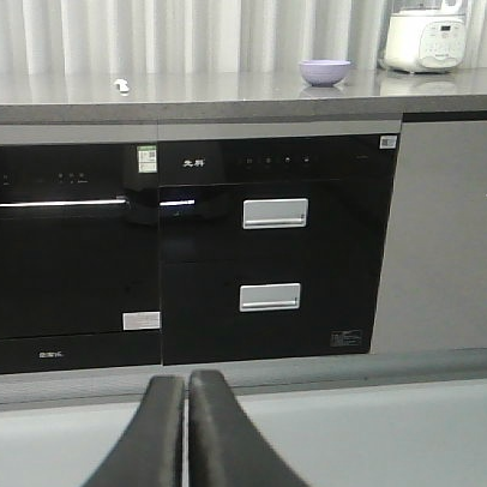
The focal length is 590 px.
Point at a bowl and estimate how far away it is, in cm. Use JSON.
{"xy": [326, 72], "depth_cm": 151.8}
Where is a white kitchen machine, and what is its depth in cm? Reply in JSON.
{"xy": [424, 41], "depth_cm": 175.5}
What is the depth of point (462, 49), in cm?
178.3
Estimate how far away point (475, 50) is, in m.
1.98
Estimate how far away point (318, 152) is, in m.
1.44
